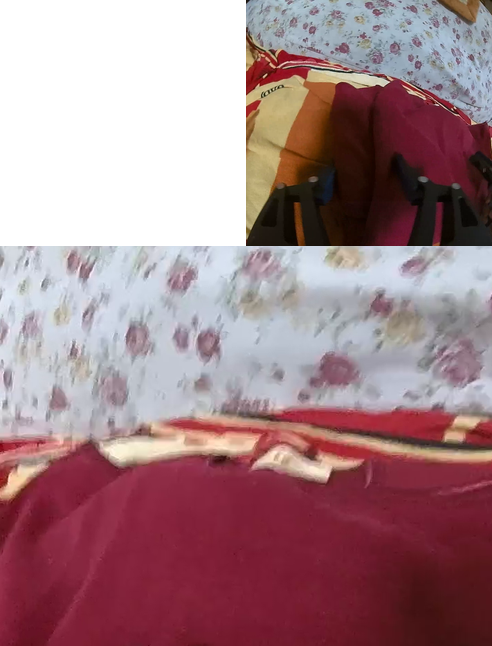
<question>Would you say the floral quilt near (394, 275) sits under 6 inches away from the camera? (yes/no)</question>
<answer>No</answer>
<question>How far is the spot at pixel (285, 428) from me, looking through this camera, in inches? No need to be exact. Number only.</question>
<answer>11</answer>
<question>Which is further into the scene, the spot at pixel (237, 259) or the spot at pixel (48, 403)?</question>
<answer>spot at pixel (48, 403)</answer>
